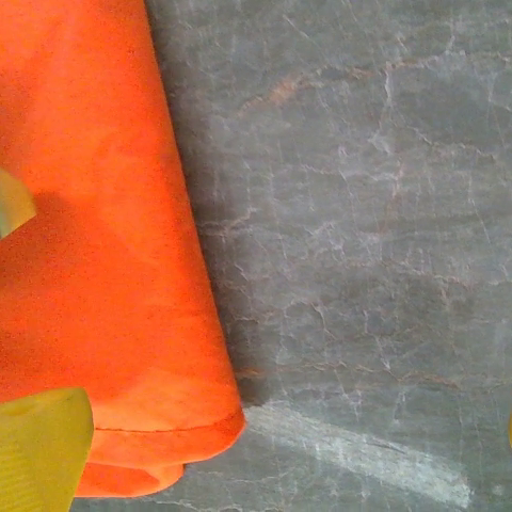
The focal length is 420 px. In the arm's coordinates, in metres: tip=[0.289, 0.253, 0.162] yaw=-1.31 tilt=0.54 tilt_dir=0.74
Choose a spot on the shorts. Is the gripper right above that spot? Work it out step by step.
Shorts: at (73, 267)
Spot straight below the gripper: (371, 321)
Offset right in the picture ≈ -0.151 m
Offset up in the picture ≈ 0.031 m
Picture right, in the arm's axes = (cos(yaw), sin(yaw)) = (cos(-1.31), sin(-1.31)) = (0.258, -0.966)
Picture up, in the arm's axes = (-sin(yaw), cos(yaw)) = (0.966, 0.258)
Move = offset right × picture right + offset up × picture up = -0.151 × (0.258, -0.966) + 0.031 × (0.966, 0.258) = (-0.009, 0.154) m
Goal = tip + move = (0.289, 0.253) + (-0.009, 0.154) = (0.280, 0.407) m
Length of the move = √((-0.009)² + 0.154²) = 0.154 m
Lined up (within 0.02 m)? 0.154 ≥ 0.02, so no
